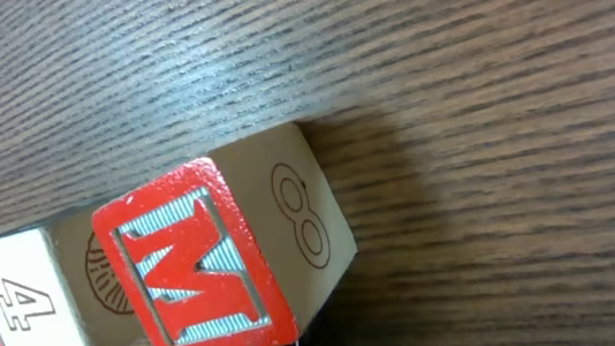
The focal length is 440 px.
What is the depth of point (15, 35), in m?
0.114
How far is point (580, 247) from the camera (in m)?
0.072
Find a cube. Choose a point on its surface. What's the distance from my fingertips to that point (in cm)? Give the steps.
Where the fingertips would meet: at (296, 315), depth ≈ 9.5 cm
Cube: at (228, 241), depth ≈ 6.2 cm
Ahead = object depth - fingertip depth = 6.2 - 9.5 = -3.3 cm
Right of the fingertips ≈ -1.0 cm
Down from the fingertips ≈ -2.3 cm
Total distance = sqrt(ahead^2 + right^2 + down^2) = sqrt((-3.3)^2 + (-1.0)^2 + (-2.3)^2) = 4.1 cm
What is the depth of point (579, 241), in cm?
7.2
